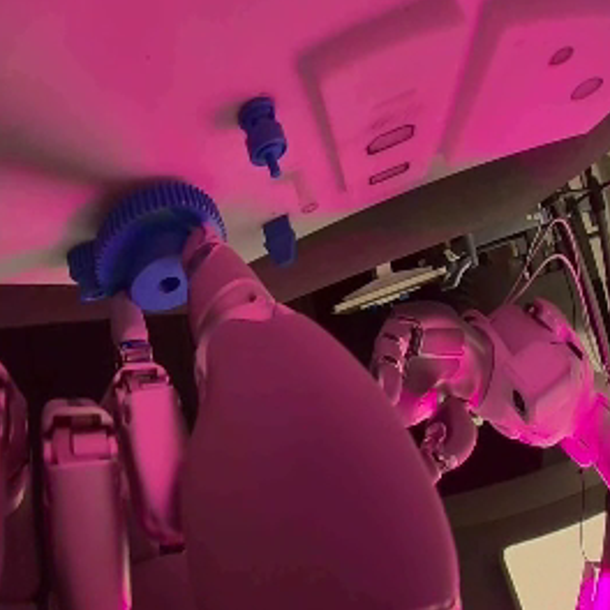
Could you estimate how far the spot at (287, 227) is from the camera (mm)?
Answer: About 209mm.
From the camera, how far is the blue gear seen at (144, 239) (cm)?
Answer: About 11.9cm.
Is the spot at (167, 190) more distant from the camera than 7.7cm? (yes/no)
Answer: Yes.
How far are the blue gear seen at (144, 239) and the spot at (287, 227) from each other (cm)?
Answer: About 10.7cm.
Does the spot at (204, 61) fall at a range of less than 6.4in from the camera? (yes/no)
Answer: Yes.
